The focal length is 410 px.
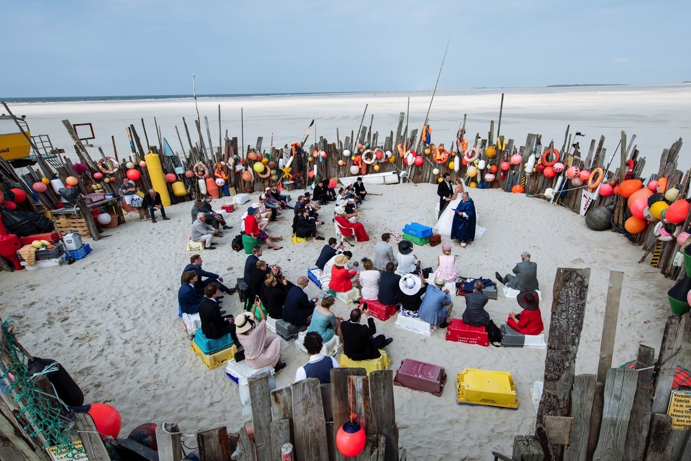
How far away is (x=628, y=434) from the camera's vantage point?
2.64 m

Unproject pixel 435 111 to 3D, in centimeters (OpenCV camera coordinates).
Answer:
(949, -1237, 4165)

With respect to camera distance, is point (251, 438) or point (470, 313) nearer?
point (251, 438)

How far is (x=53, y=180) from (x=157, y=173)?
251 centimetres

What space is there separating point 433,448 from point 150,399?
368 cm

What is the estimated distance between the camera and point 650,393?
2.51 m

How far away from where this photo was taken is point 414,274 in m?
6.78

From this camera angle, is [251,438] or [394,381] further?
[394,381]

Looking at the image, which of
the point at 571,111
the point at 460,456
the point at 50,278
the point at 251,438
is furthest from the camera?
the point at 571,111

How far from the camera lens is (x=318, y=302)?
751 centimetres

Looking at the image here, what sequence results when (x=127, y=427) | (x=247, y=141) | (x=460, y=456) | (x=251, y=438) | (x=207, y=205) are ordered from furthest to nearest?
1. (x=247, y=141)
2. (x=207, y=205)
3. (x=127, y=427)
4. (x=460, y=456)
5. (x=251, y=438)

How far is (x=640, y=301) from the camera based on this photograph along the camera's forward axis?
6.72 m

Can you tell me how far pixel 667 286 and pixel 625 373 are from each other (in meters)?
6.27

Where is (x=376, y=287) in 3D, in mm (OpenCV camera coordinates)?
(562, 997, 7043)

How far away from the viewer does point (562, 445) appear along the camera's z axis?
2.72 m

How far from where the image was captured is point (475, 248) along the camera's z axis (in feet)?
31.0

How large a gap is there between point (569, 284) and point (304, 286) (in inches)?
246

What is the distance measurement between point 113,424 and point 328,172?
12.2 meters

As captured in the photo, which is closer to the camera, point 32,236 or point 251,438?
point 251,438

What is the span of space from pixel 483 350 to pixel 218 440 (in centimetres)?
436

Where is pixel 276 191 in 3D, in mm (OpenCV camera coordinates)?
(-2018, -1158, 12569)

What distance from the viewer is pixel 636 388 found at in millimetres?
2482

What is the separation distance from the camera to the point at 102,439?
2.93 metres
